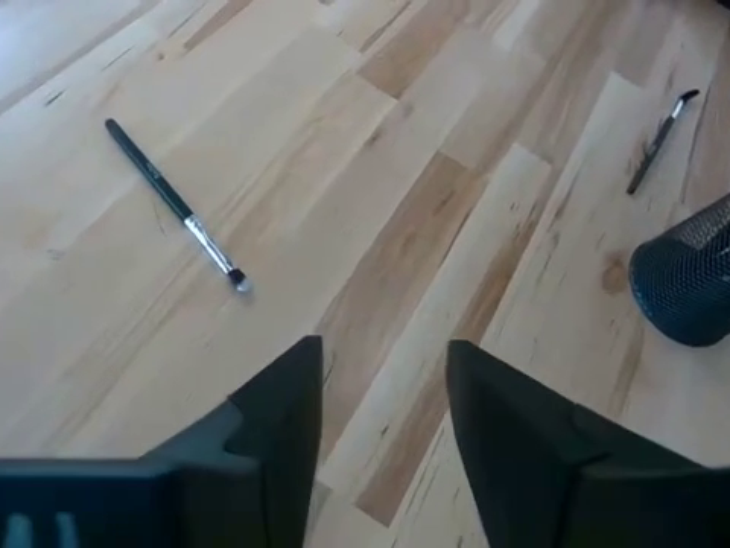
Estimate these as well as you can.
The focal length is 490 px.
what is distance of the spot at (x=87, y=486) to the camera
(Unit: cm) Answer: approximately 3.3 centimetres
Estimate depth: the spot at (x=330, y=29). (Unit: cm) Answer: approximately 37.6 centimetres
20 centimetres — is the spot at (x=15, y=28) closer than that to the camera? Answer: no
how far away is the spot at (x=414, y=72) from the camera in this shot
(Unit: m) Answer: approximately 0.380 metres
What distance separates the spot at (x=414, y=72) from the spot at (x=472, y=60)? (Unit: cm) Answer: approximately 5.7 centimetres
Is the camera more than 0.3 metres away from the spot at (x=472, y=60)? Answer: yes
